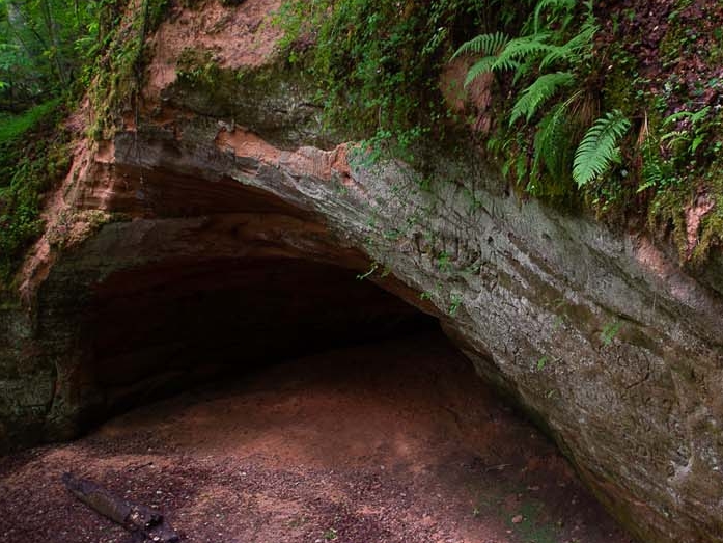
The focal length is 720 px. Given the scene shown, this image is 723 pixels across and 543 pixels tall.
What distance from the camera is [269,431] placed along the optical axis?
8739mm

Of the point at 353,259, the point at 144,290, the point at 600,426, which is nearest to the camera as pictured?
the point at 600,426

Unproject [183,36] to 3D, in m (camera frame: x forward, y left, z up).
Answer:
(7.01, 1.57, 2.13)

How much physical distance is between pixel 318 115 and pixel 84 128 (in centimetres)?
347

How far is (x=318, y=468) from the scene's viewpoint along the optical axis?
777 cm

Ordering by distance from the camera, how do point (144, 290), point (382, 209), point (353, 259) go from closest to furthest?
point (382, 209)
point (353, 259)
point (144, 290)

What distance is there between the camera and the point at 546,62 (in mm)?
3972

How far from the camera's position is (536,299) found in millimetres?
5030

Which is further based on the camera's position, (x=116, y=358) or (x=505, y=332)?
(x=116, y=358)

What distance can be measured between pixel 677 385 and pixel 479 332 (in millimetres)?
1901

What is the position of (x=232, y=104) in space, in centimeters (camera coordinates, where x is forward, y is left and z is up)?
(671, 109, 147)

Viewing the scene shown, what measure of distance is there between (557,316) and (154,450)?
5.68 m

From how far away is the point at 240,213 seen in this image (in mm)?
7968

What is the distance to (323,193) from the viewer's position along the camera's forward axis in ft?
20.8

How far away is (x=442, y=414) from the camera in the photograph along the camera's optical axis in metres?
8.27

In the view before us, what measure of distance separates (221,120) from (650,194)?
166 inches

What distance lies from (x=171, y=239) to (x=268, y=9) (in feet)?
9.33

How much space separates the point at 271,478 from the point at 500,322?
138 inches

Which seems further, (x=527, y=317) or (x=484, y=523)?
(x=484, y=523)

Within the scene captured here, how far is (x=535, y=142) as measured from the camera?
4132 mm

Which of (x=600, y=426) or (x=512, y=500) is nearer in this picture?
(x=600, y=426)

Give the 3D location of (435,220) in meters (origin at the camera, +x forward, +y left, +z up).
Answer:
(5.54, -0.59, 0.39)

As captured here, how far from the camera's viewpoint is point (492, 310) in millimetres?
5476
